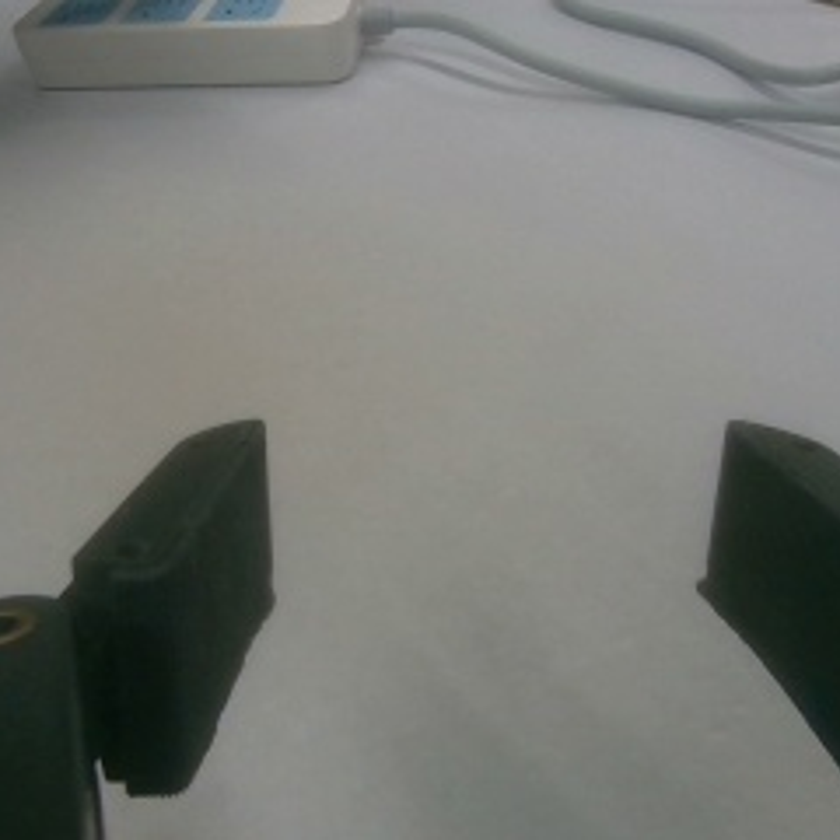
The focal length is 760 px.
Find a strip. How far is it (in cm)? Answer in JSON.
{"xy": [190, 40], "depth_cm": 35.2}
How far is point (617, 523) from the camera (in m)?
0.20
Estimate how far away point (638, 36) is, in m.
0.37
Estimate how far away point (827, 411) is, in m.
0.22
